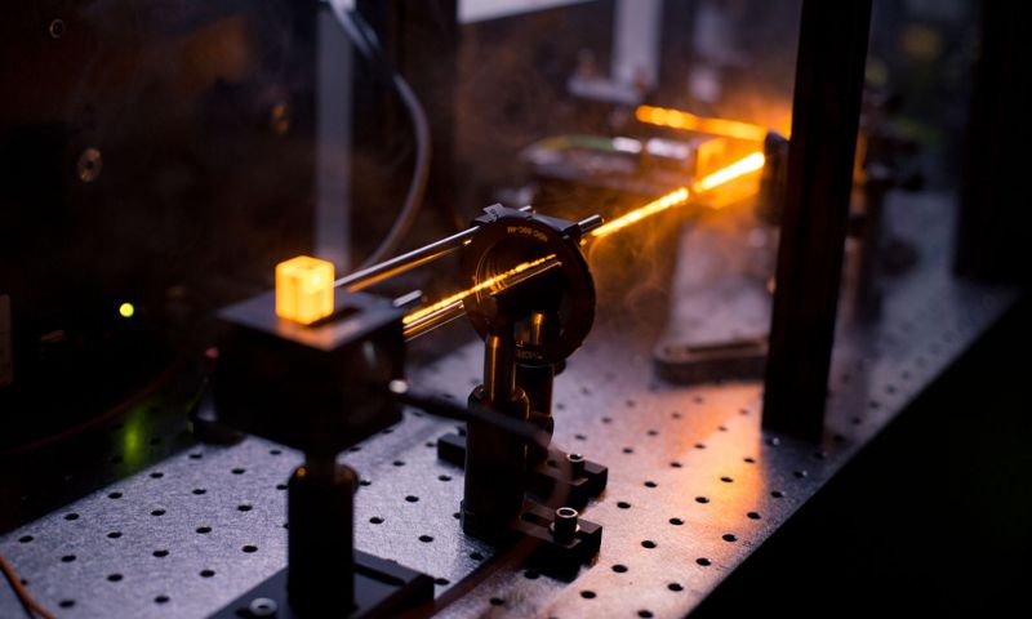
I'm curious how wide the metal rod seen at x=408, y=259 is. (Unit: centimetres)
It measures about 0.7 centimetres.
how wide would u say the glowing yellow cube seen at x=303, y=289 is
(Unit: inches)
About 0.8 inches, judging by the image.
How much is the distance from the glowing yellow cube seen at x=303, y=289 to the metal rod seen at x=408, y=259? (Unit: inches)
About 3.7 inches.
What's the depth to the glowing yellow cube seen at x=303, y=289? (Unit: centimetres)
Looks like 65.7 centimetres.
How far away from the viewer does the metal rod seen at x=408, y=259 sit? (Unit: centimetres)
It's roughly 74.3 centimetres from the lens.
